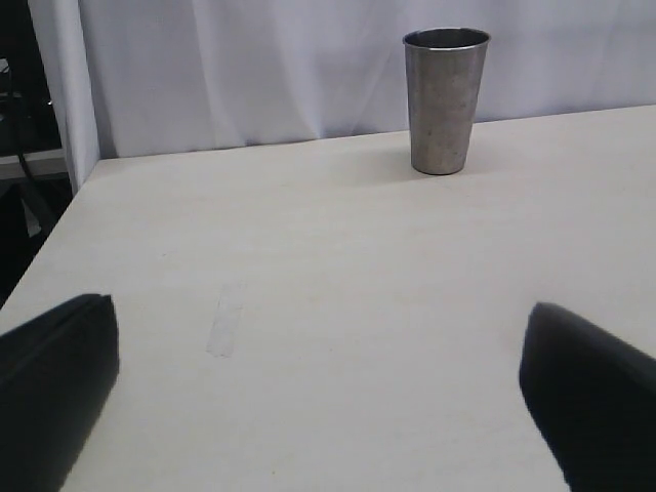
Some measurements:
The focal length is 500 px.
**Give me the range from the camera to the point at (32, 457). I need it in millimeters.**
76 millimeters.

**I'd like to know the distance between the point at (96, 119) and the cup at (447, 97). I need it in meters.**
0.426 meters.

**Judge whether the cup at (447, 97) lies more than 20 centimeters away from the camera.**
Yes.

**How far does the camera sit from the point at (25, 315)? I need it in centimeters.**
40.8 centimeters.

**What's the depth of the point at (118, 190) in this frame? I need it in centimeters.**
58.7 centimeters.

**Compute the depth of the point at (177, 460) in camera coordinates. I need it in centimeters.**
28.9 centimeters.

